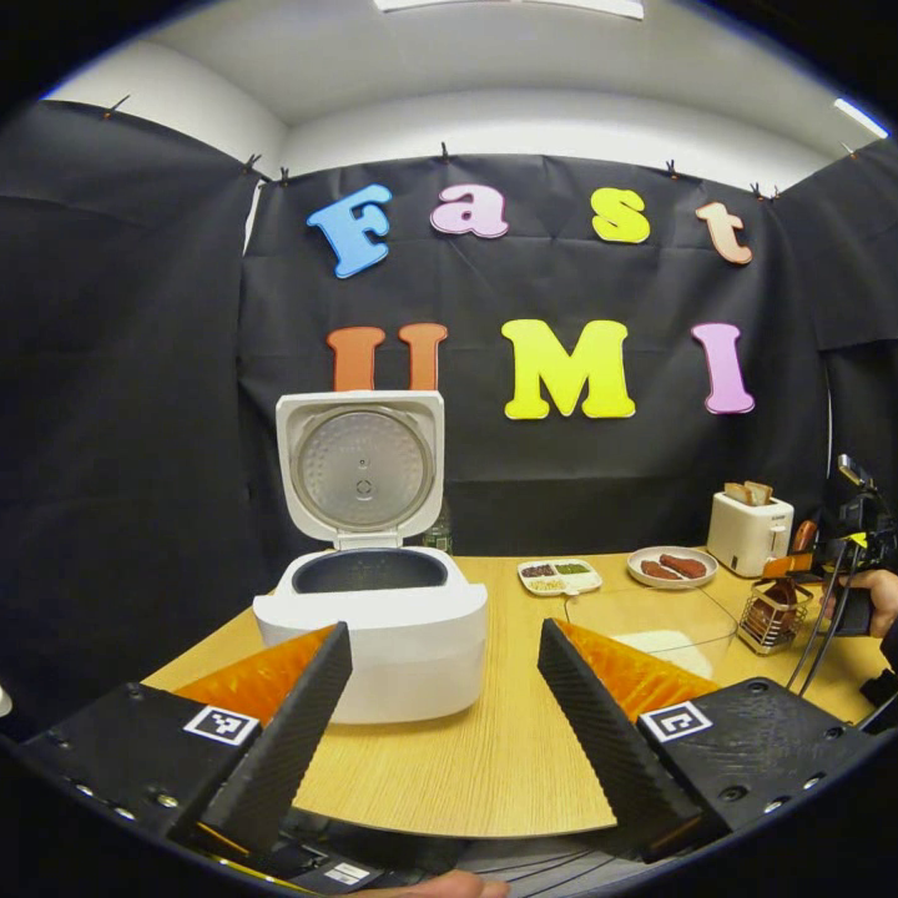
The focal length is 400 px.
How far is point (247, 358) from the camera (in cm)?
94.4
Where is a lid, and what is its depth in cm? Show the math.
Location: (361, 438)
Opposite edges: (281, 472), (443, 465)
Apparent size = √((443 - 281)² + (472 - 465)²) = 162 px
Physical size ≈ 22.2 cm
Depth = focal length · physical size / apparent size = 400 · 22.2 / 162 = 54.8 cm
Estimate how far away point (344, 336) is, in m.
0.941
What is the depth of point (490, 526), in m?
0.962
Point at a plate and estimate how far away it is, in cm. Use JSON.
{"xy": [649, 553], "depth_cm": 76.8}
